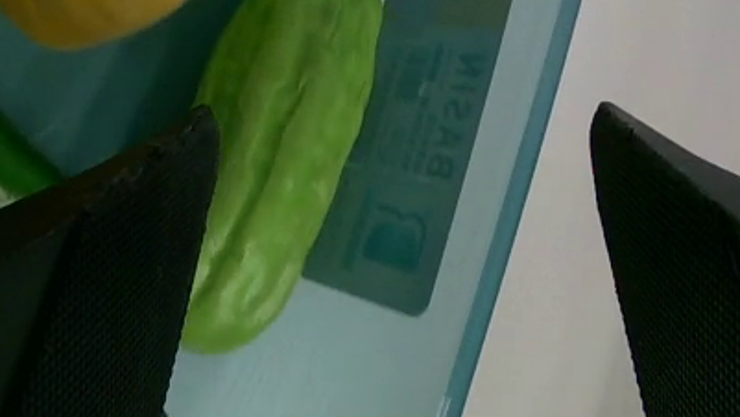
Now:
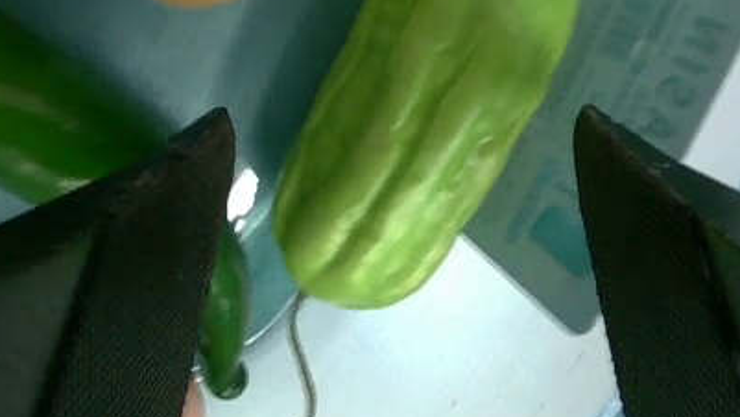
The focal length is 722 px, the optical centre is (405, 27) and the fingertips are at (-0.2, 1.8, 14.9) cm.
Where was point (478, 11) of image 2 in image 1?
[304, 57]
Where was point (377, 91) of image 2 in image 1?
[230, 128]
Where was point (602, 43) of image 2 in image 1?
[396, 91]
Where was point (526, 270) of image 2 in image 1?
[365, 284]
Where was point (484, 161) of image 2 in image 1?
[319, 186]
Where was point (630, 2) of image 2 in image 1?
[411, 58]
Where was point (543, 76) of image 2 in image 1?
[358, 111]
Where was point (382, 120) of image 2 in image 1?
[238, 151]
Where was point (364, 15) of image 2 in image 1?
[209, 74]
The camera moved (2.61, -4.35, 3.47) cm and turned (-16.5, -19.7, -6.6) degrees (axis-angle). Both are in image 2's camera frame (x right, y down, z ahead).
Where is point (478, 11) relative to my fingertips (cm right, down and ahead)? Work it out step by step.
Match in image 1: (304, 57)
Lens distortion: small
With the camera's turn undone = (304, 57) rotated by (16.5, 19.7, 6.6) degrees = (567, -155)
Disparity in y = -155 − 11 = -166 px
Pixels from centre = -155 − 27 = -182 px
Depth = (focal length × move down − pixels from centre × move ahead) / disparity = (722 × (-4.35) − (-182) × 3.47) / (-166) = (-3140.7 − (-631.54)) / (-166) = -2509.16 / (-166) = 15.1 cm
Right of the camera = (x − centre x) × depth / focal length = (478 − 405) × 15.1 / 722 = 1.5 cm
Down from the camera = (y − centre y) × depth / focal length = (11 − 27) × 15.1 / 722 = -0.3 cm
Offset = (right, down, depth) − fingertips = (1.5, -0.3, 15.1) − (-0.2, 1.8, 14.9) = (1.7, -2.1, 0.2) cm
Between the fingers? no
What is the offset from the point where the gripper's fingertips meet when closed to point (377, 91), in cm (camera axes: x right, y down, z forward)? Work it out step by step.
Match in image 1: (230, 128)
Lens distortion: small
With the camera's turn undone = (230, 128) rotated by (16.5, 19.7, 6.6) degrees = (485, -89)
Disparity in y = -89 − 91 = -180 px
Pixels from centre = -89 − 27 = -116 px
Depth = (focal length × move down − pixels from centre × move ahead) / disparity = (722 × (-4.35) − (-116) × 3.47) / (-180) = (-3140.7 − (-402.52)) / (-180) = -2738.18 / (-180) = 15.2 cm
Right of the camera = (x − centre x) × depth / focal length = (377 − 405) × 15.2 / 722 = -0.6 cm
Down from the camera = (y − centre y) × depth / focal length = (91 − 27) × 15.2 / 722 = 1.3 cm
Offset = (right, down, depth) − fingertips = (-0.6, 1.3, 15.2) − (-0.2, 1.8, 14.9) = (-0.4, -0.5, 0.3) cm
Between the fingers? maybe
